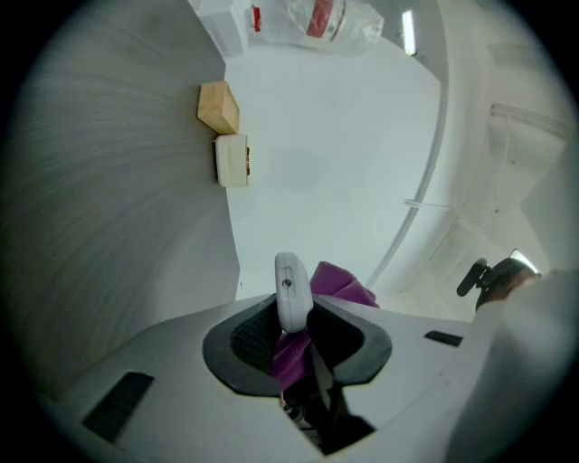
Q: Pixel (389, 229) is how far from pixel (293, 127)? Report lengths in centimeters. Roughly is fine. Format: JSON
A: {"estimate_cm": 105}
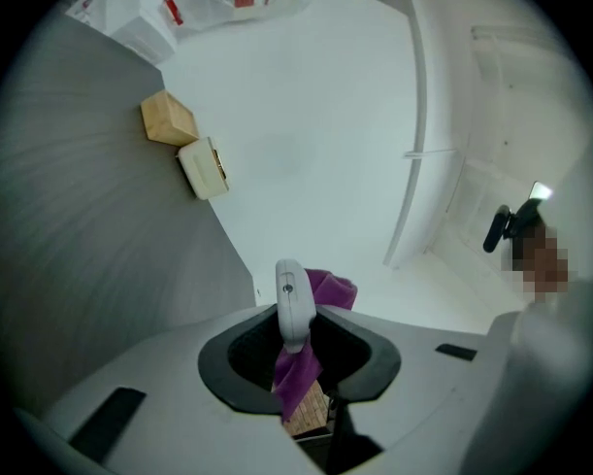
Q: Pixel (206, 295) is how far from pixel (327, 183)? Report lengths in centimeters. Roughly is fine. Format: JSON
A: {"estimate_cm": 75}
